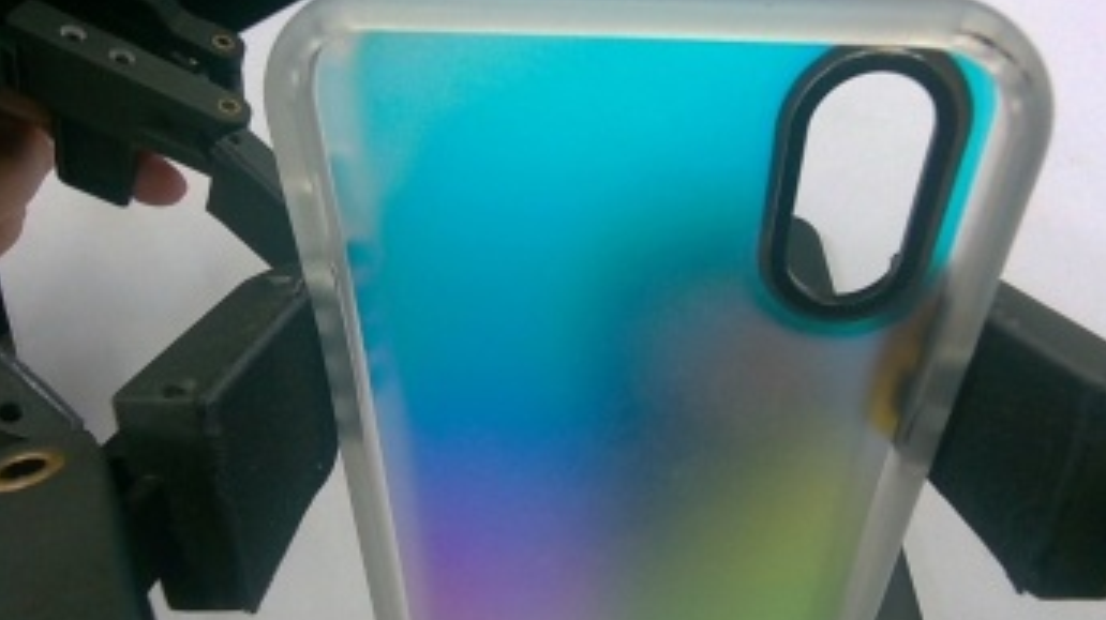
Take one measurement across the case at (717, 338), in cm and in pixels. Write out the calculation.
Physical size ≈ 7.8 cm
Edges: (326, 338), (975, 338)
Size in pixels = 975 − 326 = 649 px
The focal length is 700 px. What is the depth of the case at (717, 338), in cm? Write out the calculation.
Distance = focal length × physical size / size in pixels = 700 × 7.8 / 649 = 8.4 cm
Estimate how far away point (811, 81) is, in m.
0.070
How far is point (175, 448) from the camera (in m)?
0.069
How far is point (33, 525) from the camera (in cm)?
6.1
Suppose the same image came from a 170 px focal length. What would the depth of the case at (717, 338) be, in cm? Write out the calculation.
Distance = focal length × physical size / size in pixels = 170 × 7.8 / 649 = 2.0 cm
